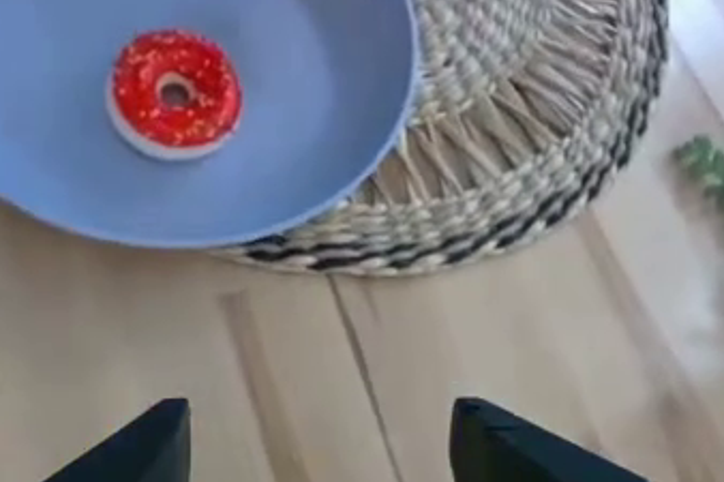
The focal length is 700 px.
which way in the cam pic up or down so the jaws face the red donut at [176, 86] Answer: up
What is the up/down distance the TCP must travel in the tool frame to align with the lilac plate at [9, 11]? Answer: up by 7.3cm
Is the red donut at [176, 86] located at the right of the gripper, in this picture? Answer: no
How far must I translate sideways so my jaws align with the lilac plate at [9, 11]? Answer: left by 11.2cm
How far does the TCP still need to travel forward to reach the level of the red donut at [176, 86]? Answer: about 17.3cm
